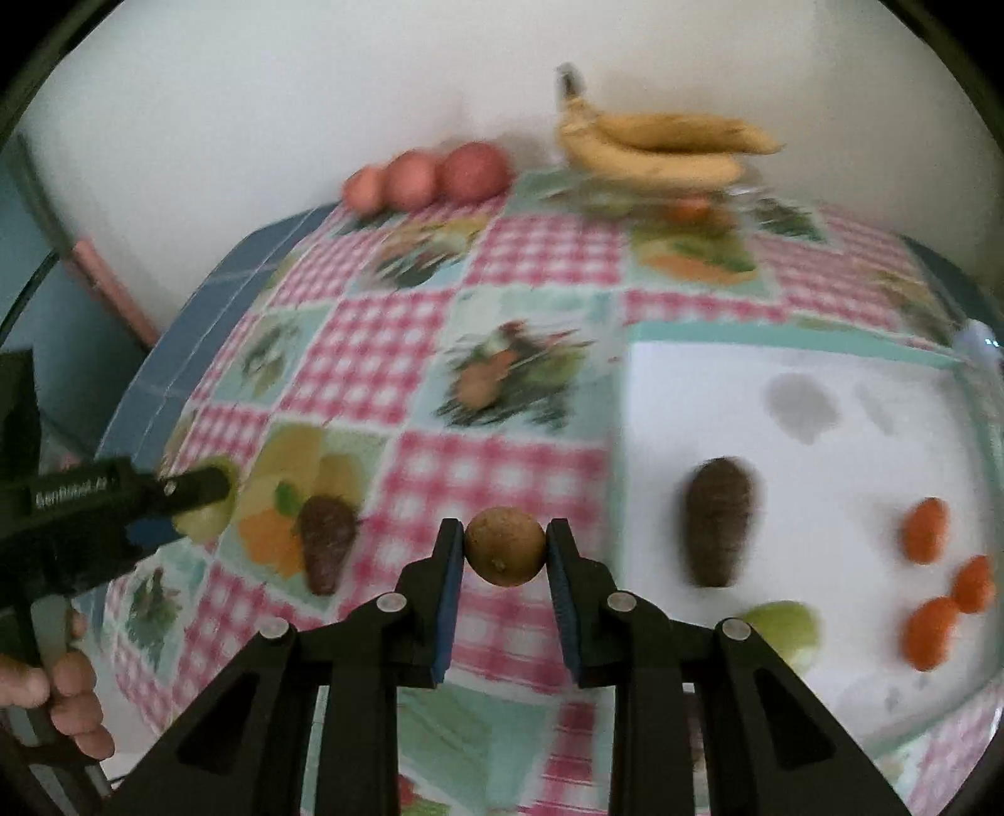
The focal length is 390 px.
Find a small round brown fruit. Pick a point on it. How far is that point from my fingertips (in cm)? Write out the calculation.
Where the fingertips would meet: at (503, 537), depth ~ 12.9 cm
Small round brown fruit: at (504, 547), depth ~ 11.1 cm
Forward = object depth - fingertip depth = 11.1 - 12.9 = -1.8 cm
Right of the fingertips ~ 0.0 cm
Down from the fingertips ~ -0.2 cm
Total distance = sqrt(forward**2 + right**2 + down**2) = sqrt((-1.8)**2 + 0.0**2 + (-0.2)**2) = 1.8 cm
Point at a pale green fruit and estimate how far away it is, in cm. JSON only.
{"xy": [785, 628], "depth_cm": 10.3}
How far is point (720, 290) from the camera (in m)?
0.229
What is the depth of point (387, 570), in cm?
18.8
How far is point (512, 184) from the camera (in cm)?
39.1
